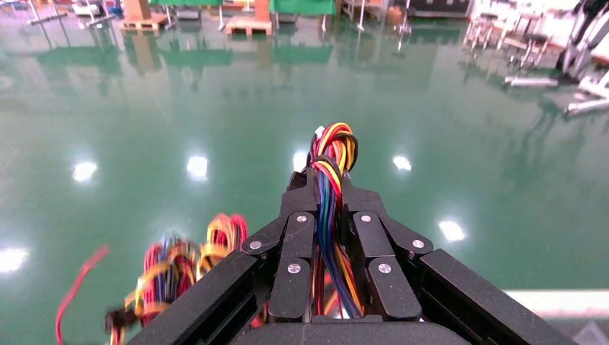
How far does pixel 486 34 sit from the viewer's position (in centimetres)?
567.4

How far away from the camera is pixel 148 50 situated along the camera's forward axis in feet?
13.679

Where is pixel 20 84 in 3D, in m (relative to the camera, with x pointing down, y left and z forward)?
(-0.855, 2.675, 2.901)

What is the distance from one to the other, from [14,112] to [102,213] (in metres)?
1.655

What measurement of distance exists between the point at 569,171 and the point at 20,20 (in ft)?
24.454

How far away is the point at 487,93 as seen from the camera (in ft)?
12.366

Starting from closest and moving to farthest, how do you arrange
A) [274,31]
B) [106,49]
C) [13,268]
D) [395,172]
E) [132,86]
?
[13,268], [395,172], [132,86], [106,49], [274,31]

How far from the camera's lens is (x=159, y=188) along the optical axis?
1.820 m

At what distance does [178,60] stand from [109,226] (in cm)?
299.0

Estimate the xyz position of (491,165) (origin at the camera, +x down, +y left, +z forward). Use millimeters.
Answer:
(-77, -1390, 2340)

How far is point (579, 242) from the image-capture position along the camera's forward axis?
5.627ft

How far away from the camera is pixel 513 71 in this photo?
4622 mm

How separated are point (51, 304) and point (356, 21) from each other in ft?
25.658

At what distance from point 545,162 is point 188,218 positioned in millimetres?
2654

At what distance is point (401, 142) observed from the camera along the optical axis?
2.538 meters

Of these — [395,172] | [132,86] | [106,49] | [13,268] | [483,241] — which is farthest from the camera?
[106,49]

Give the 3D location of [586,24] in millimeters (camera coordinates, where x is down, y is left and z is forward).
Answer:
(-1595, -2938, 3268)

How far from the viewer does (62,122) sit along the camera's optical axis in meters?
2.366

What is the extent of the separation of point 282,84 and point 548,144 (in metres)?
2.596

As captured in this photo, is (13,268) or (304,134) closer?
(13,268)

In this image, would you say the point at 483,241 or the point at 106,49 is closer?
the point at 483,241

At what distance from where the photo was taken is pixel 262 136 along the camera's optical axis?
2432 millimetres

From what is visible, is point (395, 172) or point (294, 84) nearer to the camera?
point (395, 172)
